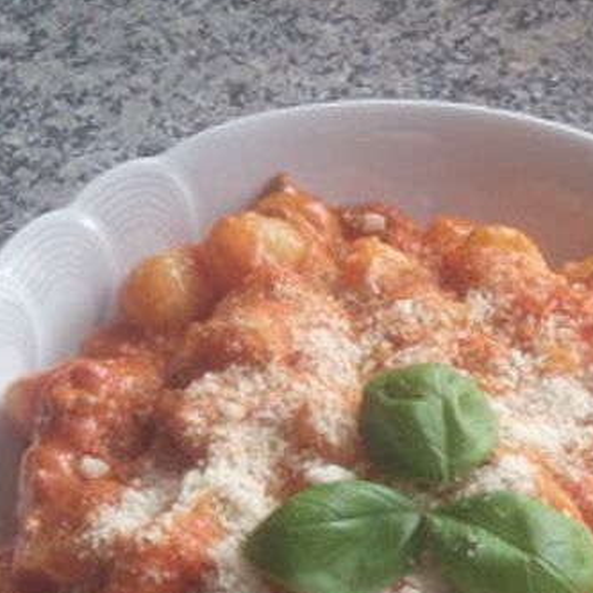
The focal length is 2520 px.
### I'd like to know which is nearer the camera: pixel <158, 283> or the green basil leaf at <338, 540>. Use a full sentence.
Checking pixel <158, 283> against the green basil leaf at <338, 540>, the one with less depth is the green basil leaf at <338, 540>.

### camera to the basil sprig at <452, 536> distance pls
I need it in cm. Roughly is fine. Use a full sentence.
The camera sees the basil sprig at <452, 536> at a depth of 49cm.

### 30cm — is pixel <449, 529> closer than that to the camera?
No

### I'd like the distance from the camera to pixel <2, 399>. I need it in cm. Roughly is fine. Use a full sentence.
Looking through the camera, pixel <2, 399> is about 55cm away.

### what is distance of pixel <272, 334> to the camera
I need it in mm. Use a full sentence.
The camera is separated from pixel <272, 334> by 530mm.

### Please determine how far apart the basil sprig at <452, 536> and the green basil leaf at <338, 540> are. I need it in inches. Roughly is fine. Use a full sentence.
The distance separating the basil sprig at <452, 536> and the green basil leaf at <338, 540> is roughly 1in.

